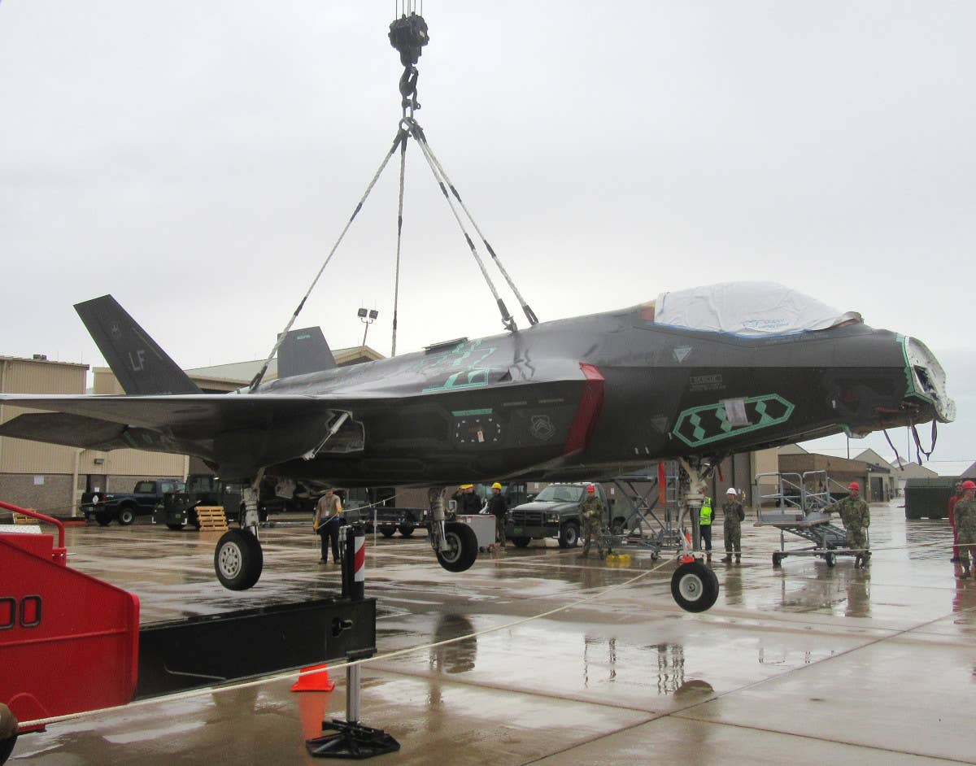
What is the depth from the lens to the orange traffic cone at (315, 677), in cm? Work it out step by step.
Edge pixels: (291, 686), (334, 686)
Real size across the view ≈ 33.2 cm
Size in the image = 334 − 291 = 43 px
Focal length ≈ 850 px
Distance = focal length × real size / size in the image = 850 × 33.2 / 43 = 656.3 cm
